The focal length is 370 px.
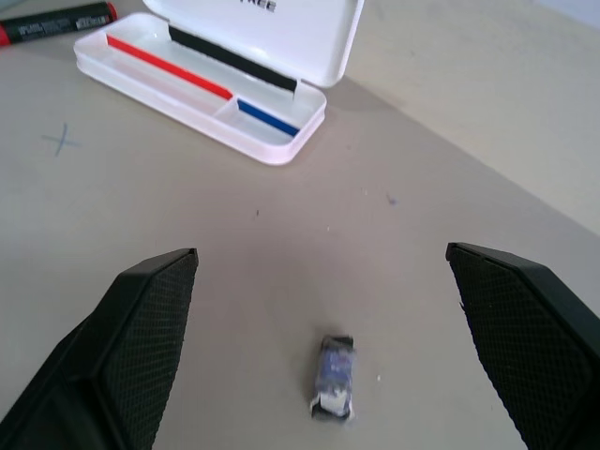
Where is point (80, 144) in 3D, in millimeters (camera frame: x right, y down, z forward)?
(-148, -55, 251)

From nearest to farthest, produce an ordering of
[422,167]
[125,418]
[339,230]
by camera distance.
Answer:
[125,418] → [339,230] → [422,167]

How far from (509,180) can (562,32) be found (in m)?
0.360

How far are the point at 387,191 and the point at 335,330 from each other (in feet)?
0.394

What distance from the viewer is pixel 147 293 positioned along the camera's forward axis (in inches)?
2.81

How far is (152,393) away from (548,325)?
0.074 metres

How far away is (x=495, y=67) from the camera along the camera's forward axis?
0.422 m

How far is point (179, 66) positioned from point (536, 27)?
0.490 meters

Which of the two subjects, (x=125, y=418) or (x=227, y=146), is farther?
(x=227, y=146)

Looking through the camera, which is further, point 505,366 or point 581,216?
point 581,216

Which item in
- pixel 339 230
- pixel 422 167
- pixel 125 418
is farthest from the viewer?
pixel 422 167

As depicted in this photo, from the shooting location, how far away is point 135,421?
0.209ft

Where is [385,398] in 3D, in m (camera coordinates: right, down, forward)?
(0.046, 0.089, 0.187)

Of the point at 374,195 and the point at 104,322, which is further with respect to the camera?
the point at 374,195

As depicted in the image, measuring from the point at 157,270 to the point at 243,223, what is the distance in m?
0.162

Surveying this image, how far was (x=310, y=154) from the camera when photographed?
28.9 centimetres

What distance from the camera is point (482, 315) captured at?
0.279 ft

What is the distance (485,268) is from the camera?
85mm

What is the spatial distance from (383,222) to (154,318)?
0.682 ft

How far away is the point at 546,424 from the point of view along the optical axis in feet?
0.210

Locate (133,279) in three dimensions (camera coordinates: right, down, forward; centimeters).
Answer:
(-3.3, 1.1, 7.4)

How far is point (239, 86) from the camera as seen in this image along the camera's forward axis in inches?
12.66

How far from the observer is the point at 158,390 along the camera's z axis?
7.3 centimetres
